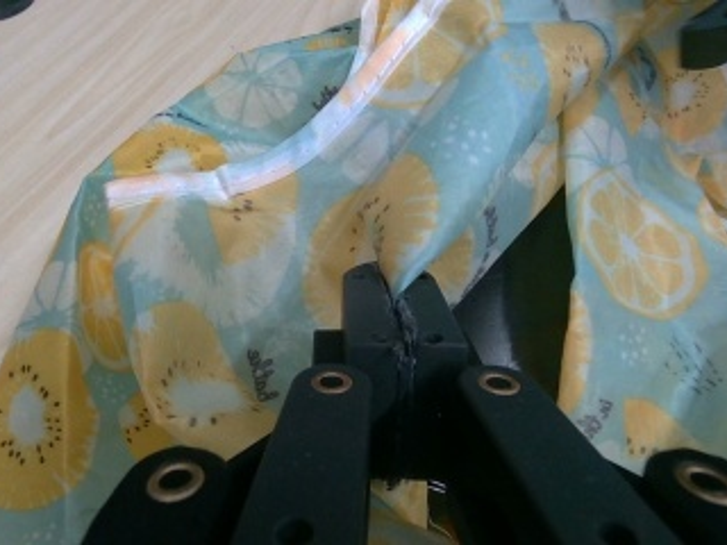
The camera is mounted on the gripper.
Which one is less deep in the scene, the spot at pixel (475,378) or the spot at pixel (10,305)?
The spot at pixel (475,378)
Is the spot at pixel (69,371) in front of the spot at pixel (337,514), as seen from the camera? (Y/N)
N
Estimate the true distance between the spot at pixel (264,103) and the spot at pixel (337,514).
7.5 in
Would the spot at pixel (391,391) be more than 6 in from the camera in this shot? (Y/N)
N
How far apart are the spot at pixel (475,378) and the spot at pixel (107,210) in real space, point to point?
5.4 in
